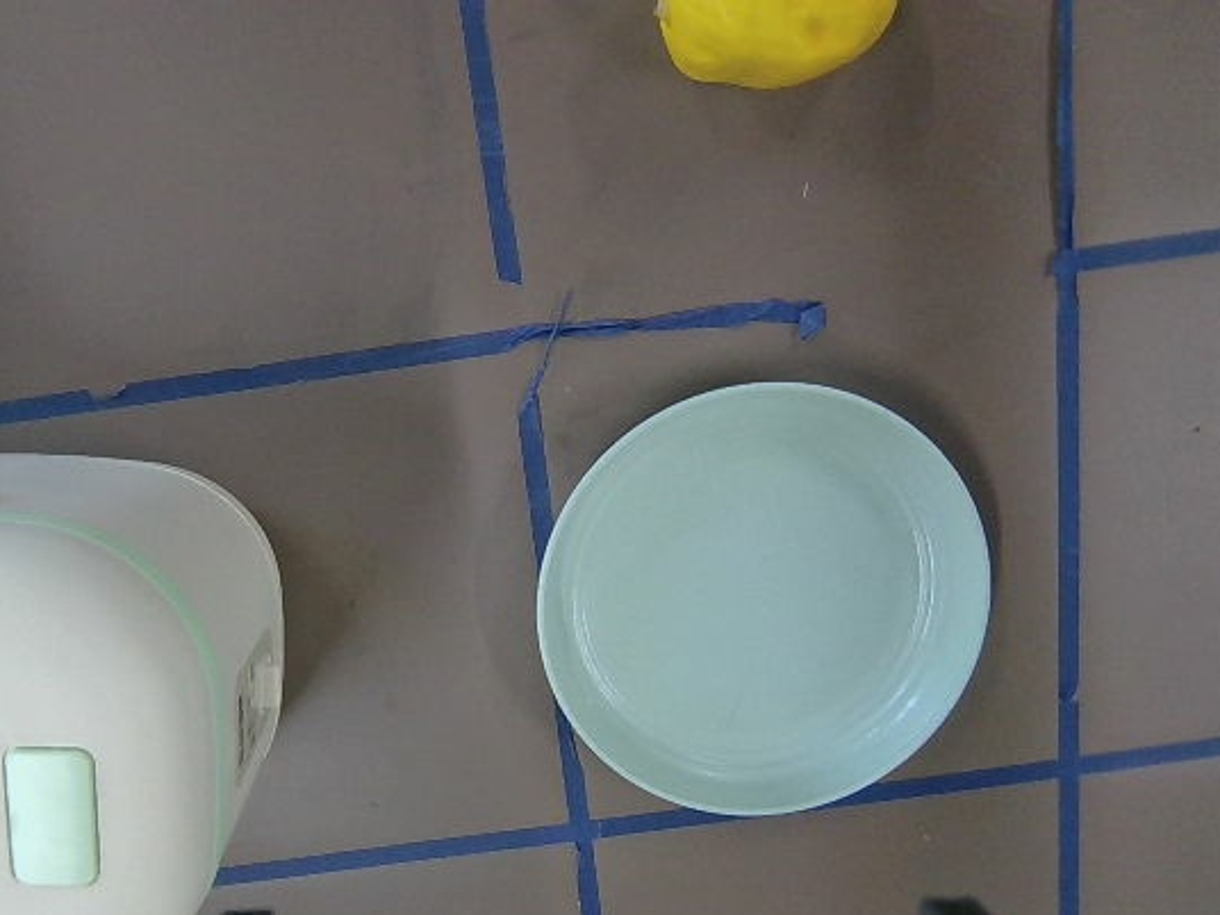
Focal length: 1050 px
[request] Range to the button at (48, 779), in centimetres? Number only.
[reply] 30.5
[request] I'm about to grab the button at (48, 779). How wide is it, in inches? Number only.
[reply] 1.0
